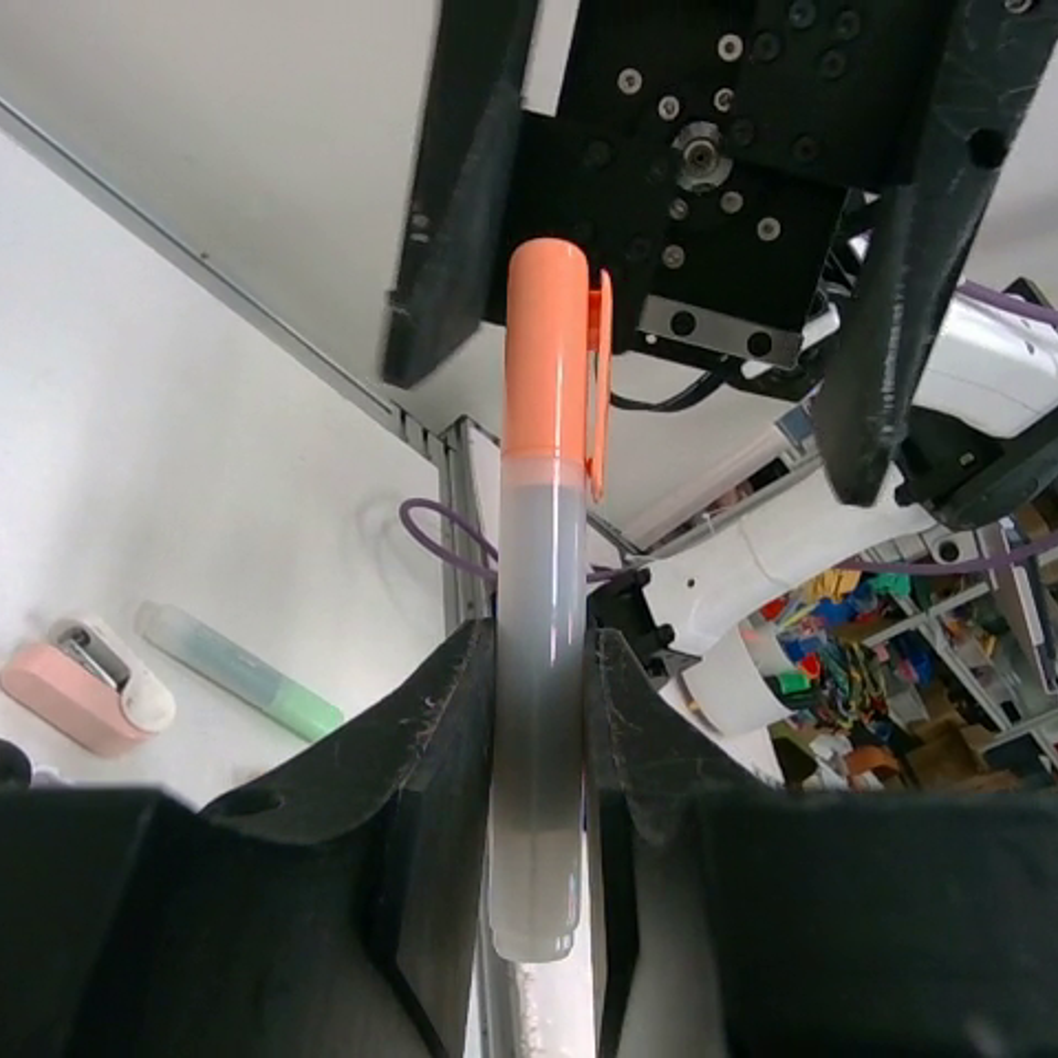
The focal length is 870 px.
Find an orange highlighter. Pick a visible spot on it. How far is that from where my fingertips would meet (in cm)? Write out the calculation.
Where the fingertips would meet: at (537, 640), depth ≈ 14.9 cm
Orange highlighter: at (545, 640), depth ≈ 13.1 cm
Forward = object depth − fingertip depth = 13.1 − 14.9 = -1.8 cm
Right of the fingertips ≈ 0.2 cm
Down from the fingertips ≈ -0.2 cm
Distance = √(forward² + right² + down²) = √((-1.8)² + 0.2² + (-0.2)²) = 1.8 cm
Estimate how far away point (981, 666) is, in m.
3.617
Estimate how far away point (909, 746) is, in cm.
382.9
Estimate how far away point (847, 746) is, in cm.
334.8
